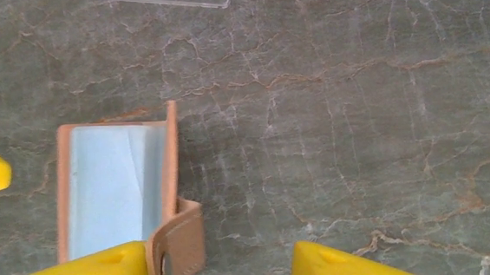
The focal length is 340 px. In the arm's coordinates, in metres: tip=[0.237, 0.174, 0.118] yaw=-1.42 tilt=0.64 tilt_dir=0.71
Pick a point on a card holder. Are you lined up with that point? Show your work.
Card holder: pixel (118, 167)
Where the gripper would land, going straight down: (290, 205)
Offset right in the picture ≈ -0.096 m
Offset up in the picture ≈ 0.021 m
Picture right, in the arm's axes = (cos(yaw), sin(yaw)) = (cos(-1.42), sin(-1.42)) = (0.150, -0.989)
Picture up, in the arm's axes = (-sin(yaw), cos(yaw)) = (0.989, 0.150)
Move = offset right · picture right + offset up · picture up = -0.096 · (0.150, -0.989) + 0.021 · (0.989, 0.150) = (0.006, 0.098) m
New position = tip + move = (0.237, 0.174) + (0.006, 0.098) = (0.243, 0.272) m
Length of the move = √(0.006² + 0.098²) = 0.098 m
Lined up (within 0.02 m)? 0.098 ≥ 0.02, so no
